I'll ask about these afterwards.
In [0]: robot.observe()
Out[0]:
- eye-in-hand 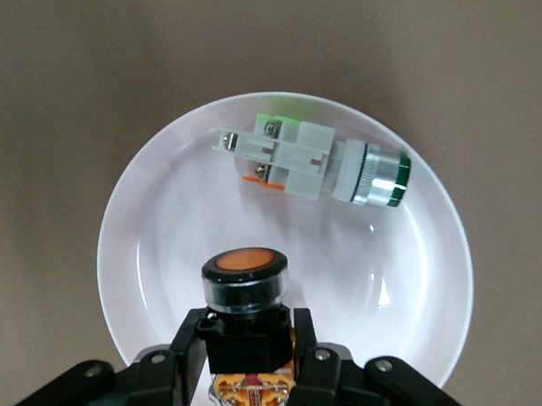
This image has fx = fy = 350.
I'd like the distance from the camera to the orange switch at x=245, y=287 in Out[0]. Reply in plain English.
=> I'd say 12.8cm.
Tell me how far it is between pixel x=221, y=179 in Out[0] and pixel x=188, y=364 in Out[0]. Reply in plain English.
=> Roughly 9.2cm.
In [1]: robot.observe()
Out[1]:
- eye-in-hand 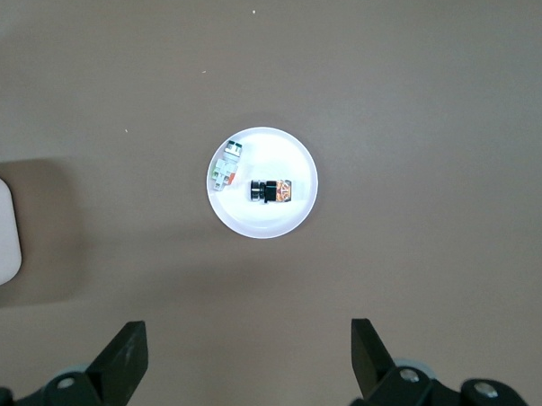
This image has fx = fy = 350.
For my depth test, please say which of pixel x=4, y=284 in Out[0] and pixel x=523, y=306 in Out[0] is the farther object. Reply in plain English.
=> Farther: pixel x=4, y=284 in Out[0]
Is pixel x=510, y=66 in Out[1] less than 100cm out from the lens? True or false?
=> True
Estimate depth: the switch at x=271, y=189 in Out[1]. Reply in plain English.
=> Its depth is about 56.1cm.
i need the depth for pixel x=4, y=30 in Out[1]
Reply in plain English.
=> 58.8cm, roughly.
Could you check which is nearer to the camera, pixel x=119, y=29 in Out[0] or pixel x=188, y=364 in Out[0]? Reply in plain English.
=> That's pixel x=188, y=364 in Out[0].
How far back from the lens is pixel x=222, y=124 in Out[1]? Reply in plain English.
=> Looks like 58.5cm.
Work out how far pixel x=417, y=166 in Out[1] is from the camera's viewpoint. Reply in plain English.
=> 57.6cm.
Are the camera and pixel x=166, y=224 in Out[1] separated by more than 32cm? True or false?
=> True
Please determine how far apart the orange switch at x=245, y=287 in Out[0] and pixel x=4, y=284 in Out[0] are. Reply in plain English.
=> About 18.4cm.
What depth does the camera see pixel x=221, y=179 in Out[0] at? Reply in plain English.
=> It's 18.3cm away.
